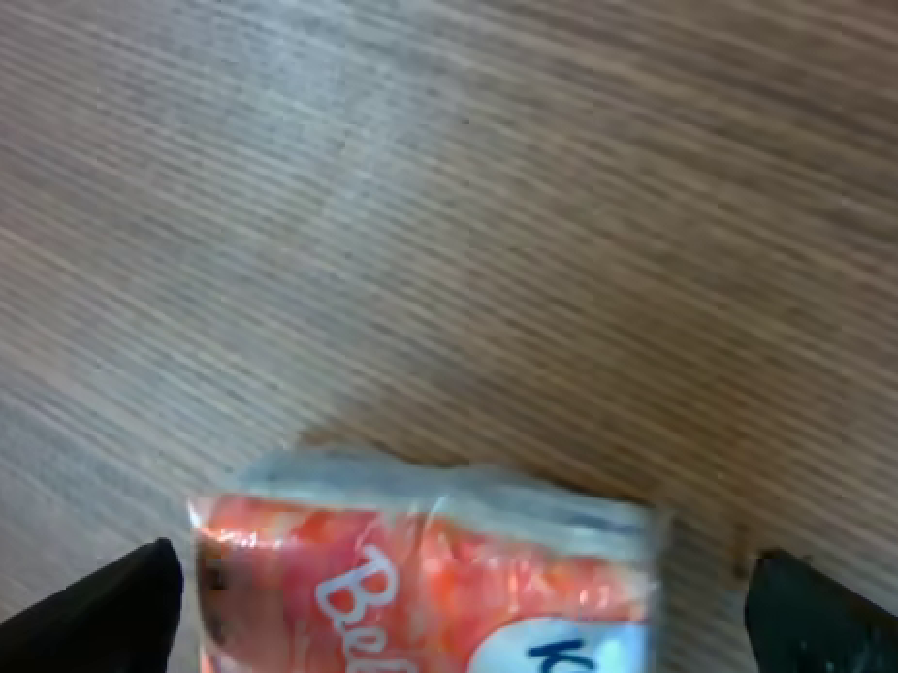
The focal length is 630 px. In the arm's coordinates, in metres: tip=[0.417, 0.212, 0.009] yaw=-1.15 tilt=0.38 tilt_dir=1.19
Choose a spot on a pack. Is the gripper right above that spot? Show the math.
Pack: pixel (433, 584)
Spot straight below the gripper: (462, 577)
Offset right in the picture: about -0.002 m
Offset up in the picture: about 0.004 m
Picture right, in the arm's axes = (cos(yaw), sin(yaw)) = (cos(-1.15), sin(-1.15)) = (0.408, -0.913)
Picture up, in the arm's axes = (-sin(yaw), cos(yaw)) = (0.913, 0.408)
Move = offset right * picture right + offset up * picture up = -0.002 * (0.408, -0.913) + 0.004 * (0.913, 0.408) = (0.003, 0.003) m
Goal = tip + move = (0.417, 0.212) + (0.003, 0.003) = (0.420, 0.215) m
Length of the move = sqrt(0.003^2 + 0.003^2) = 0.004 m
Lined up (within 0.02 m)? 0.004 < 0.02, so yes
